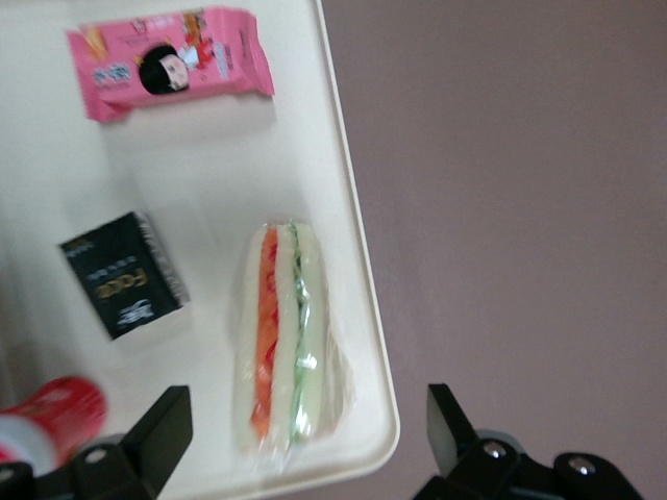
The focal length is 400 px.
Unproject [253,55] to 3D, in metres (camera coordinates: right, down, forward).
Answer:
(-0.056, -0.129, 0.265)

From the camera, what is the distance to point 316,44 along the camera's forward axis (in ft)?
0.956

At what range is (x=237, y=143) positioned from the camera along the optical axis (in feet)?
0.953

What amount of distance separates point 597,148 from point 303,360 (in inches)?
10.97

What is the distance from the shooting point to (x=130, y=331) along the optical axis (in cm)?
29.1

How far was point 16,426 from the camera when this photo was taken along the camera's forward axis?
8.56 inches

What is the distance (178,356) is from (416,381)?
0.594ft

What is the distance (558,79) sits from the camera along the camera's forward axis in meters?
0.308

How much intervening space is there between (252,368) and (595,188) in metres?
0.292

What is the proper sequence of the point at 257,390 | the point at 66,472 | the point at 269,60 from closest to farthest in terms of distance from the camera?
the point at 66,472 → the point at 257,390 → the point at 269,60

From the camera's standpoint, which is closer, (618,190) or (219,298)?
(219,298)

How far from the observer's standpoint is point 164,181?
0.288 metres

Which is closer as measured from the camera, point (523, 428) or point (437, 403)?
point (437, 403)

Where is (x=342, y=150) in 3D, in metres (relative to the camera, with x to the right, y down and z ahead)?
(0.003, -0.074, 0.297)

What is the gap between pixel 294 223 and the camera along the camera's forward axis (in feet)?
0.972

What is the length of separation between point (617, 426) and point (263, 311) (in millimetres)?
307

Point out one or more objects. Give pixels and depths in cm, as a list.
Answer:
- cream tray (230, 156): 29.1 cm
- sandwich (282, 339): 24.2 cm

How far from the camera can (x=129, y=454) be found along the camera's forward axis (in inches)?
4.13
